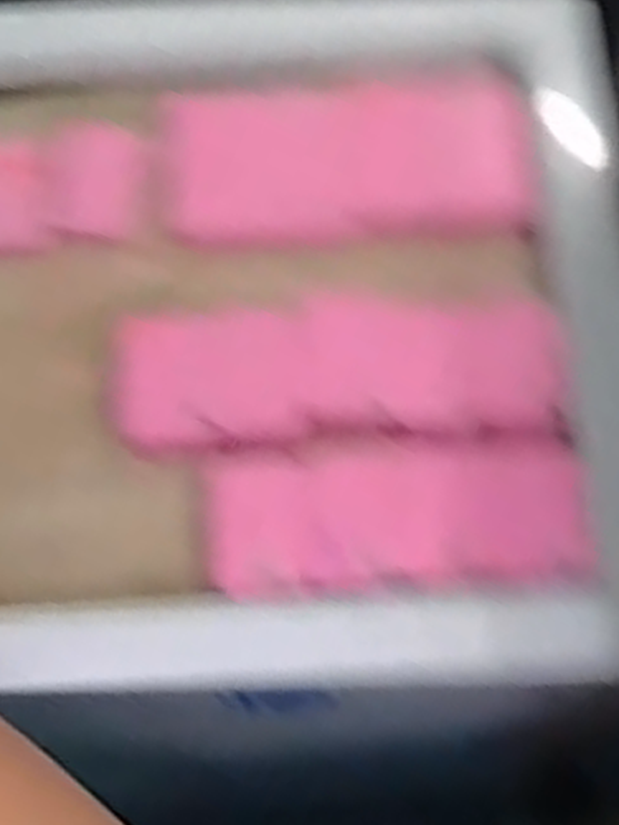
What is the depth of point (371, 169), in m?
0.653
